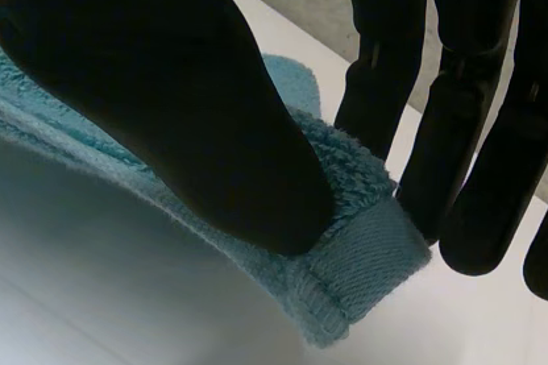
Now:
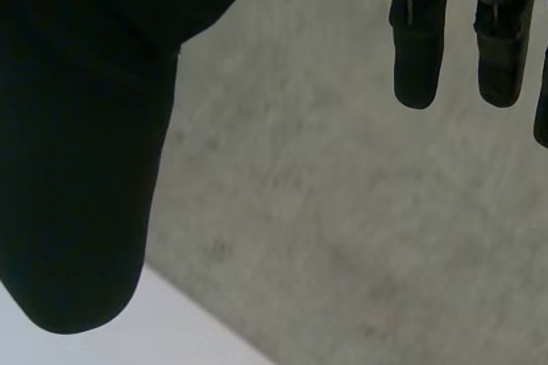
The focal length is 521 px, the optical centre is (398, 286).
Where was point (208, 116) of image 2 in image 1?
out of view
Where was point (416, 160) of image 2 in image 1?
out of view
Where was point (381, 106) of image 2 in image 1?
out of view
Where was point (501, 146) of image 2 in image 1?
out of view
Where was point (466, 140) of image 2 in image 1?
out of view
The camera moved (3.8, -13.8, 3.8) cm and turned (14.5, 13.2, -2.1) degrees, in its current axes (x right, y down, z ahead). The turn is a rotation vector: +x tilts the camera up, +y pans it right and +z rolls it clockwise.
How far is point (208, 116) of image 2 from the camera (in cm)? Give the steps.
Match in image 1: out of view, so can't triangulate
Depth by eye: about 59.0 cm
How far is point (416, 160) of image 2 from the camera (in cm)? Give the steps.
Match in image 1: out of view, so can't triangulate
Depth by eye: about 58.5 cm
